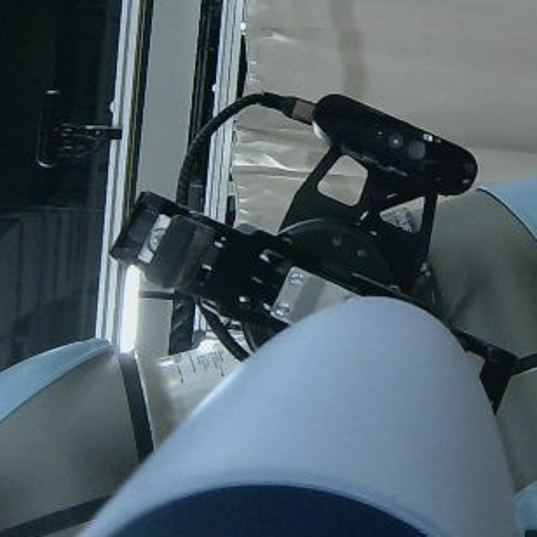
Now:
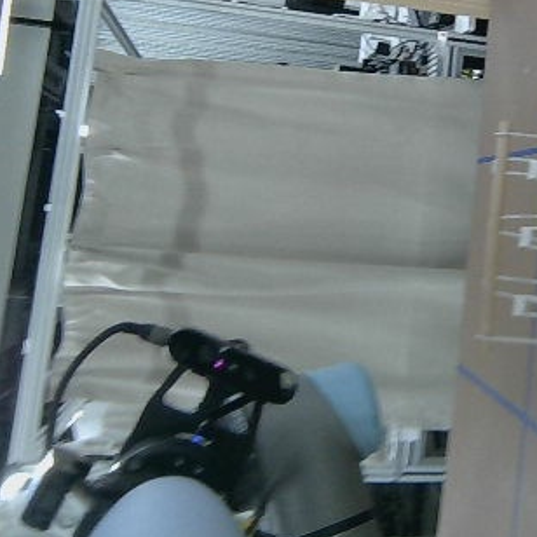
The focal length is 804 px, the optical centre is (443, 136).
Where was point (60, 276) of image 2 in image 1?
[229, 155]
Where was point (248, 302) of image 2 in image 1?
hidden
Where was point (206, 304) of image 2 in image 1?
hidden
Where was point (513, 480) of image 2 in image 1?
out of view
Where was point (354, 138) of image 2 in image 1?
[518, 18]
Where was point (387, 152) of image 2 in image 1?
out of view
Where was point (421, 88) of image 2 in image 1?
out of view
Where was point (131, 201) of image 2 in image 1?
[292, 85]
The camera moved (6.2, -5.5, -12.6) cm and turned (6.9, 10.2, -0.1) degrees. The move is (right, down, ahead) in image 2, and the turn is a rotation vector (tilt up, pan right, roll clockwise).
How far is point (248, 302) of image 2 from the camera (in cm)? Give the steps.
Match in image 1: hidden, so can't triangulate
Depth ≈ 199.2 cm
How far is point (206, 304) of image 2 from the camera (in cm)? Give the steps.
Match in image 1: hidden, so can't triangulate
Depth ≈ 197.5 cm
